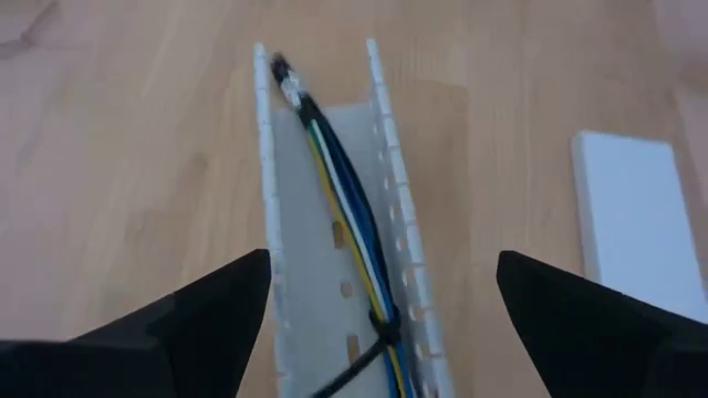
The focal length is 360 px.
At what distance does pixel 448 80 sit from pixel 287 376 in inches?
6.76

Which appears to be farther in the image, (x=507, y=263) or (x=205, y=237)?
(x=205, y=237)

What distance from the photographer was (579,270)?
17.1cm

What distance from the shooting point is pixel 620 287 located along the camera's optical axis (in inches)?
6.57

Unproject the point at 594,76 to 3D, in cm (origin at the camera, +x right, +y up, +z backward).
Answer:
(14.2, 7.5, -21.2)

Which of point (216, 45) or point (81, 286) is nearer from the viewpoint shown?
point (81, 286)

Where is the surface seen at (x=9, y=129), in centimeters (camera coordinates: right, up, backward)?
(-16.9, 3.5, -17.3)

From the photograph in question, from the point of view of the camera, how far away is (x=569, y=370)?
0.078m

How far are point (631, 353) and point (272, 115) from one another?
0.171 metres

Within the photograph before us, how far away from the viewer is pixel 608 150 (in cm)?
19.2

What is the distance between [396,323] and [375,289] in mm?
17

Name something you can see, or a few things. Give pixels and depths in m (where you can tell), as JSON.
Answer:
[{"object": "cables", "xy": [351, 227]}, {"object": "black ziptie", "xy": [383, 330], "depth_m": 0.152}]

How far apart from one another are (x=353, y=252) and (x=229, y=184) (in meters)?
0.068

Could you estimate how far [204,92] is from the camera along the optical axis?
0.189m

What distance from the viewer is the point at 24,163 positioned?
16.8cm

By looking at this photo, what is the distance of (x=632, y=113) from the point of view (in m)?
0.205

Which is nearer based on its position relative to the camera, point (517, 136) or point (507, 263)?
point (507, 263)

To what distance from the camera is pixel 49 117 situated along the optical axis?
0.177 meters
